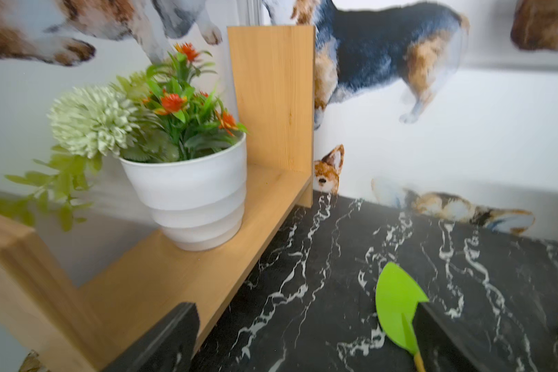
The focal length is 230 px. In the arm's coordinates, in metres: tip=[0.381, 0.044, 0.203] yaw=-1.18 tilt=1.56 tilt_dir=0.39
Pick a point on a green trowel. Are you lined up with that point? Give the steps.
Green trowel: pixel (399, 305)
Spot straight below the gripper: below the image
Offset right in the image ~ 0.124 m
Offset up in the image ~ 0.131 m
Image right, in the arm's axes = (cos(yaw), sin(yaw)) = (cos(-1.18), sin(-1.18)) = (0.381, -0.925)
Image up, in the arm's axes = (-sin(yaw), cos(yaw)) = (0.925, 0.381)
Move = offset right * image right + offset up * image up = 0.124 * (0.381, -0.925) + 0.131 * (0.925, 0.381) = (0.168, -0.065) m
Target = tip + move = (0.381, 0.044) + (0.168, -0.065) = (0.549, -0.021) m
Distance to move = sqrt(0.168**2 + (-0.065)**2) = 0.180 m
Lined up (within 0.02 m)? 0.180 >= 0.02, so no
